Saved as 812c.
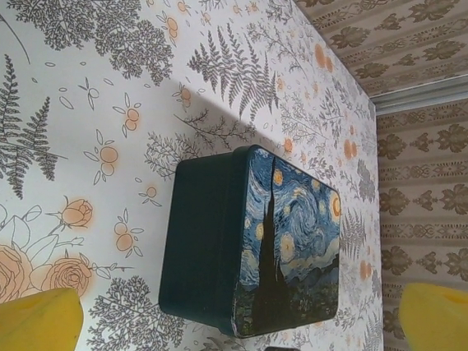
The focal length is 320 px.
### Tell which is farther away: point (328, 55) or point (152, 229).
point (328, 55)

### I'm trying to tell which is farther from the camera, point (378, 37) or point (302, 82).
point (378, 37)

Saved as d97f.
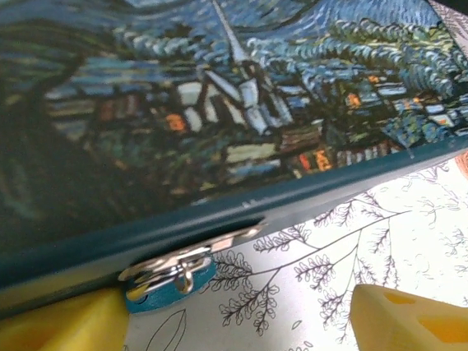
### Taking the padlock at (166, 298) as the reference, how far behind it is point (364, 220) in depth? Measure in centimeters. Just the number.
6.1

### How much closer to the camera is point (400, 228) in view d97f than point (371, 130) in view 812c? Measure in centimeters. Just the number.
59.8

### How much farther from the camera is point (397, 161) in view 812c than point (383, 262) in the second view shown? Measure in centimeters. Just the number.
65.5

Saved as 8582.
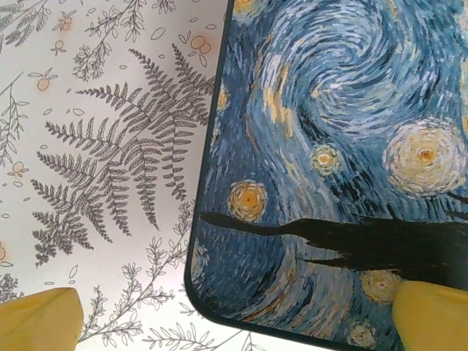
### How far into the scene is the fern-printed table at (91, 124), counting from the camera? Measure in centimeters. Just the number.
20.0

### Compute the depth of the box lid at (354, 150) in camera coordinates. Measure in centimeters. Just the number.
9.8

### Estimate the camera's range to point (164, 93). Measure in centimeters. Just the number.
19.3

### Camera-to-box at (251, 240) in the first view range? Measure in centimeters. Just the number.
21.2

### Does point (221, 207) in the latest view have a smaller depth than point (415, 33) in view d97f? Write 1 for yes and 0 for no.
0

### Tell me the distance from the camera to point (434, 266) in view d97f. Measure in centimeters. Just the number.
15.4

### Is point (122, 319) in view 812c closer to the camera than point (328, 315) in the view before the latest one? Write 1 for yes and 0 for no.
0

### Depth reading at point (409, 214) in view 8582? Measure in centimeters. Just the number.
9.4

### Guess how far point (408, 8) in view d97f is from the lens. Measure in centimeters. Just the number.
8.5

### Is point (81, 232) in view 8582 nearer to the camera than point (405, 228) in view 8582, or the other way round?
point (405, 228) in view 8582

